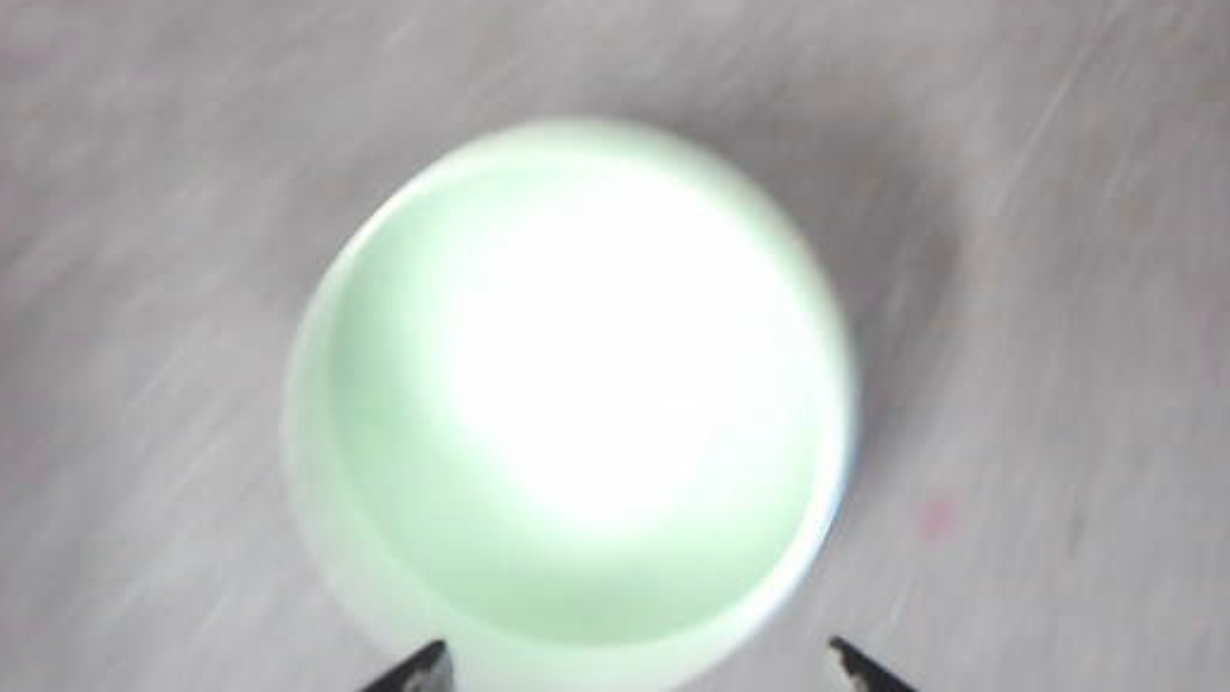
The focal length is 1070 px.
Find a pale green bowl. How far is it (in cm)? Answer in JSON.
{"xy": [569, 403], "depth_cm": 32.1}
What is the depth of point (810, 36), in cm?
32.5
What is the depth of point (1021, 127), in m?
0.307
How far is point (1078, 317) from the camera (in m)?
0.301
